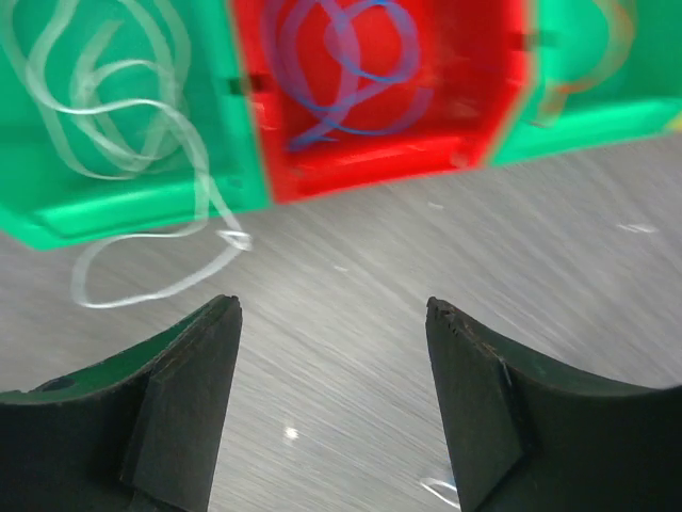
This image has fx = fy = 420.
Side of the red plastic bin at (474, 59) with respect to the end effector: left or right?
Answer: Confirmed: right.
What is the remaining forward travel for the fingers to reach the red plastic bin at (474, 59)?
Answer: About 126 mm along the axis.
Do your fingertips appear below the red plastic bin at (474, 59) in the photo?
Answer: Yes.
